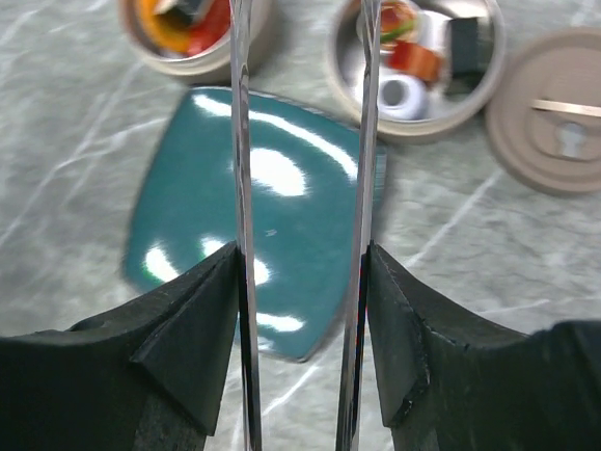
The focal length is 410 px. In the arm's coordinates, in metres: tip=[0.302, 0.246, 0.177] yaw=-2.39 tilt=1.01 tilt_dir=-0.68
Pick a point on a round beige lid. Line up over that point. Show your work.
Round beige lid: at (569, 110)
Where the gripper would land: (353, 251)
Error right in the picture ≈ 0.137 m
Error up in the picture ≈ 0.087 m
Picture right, in the arm's axes = (cos(yaw), sin(yaw)) = (cos(-2.39), sin(-2.39)) = (-0.731, -0.683)
Picture up, in the arm's axes = (-sin(yaw), cos(yaw)) = (0.683, -0.731)
Move = error right · picture right + error up · picture up = 0.137 · (-0.731, -0.683) + 0.087 · (0.683, -0.731) = (-0.041, -0.157) m
Target = tip + move = (0.302, 0.246) + (-0.041, -0.157) = (0.261, 0.089) m
Length of the move = √((-0.041)² + (-0.157)²) = 0.162 m
Lined up before moving (within 0.02 m)? 0.162 ≥ 0.02, so no
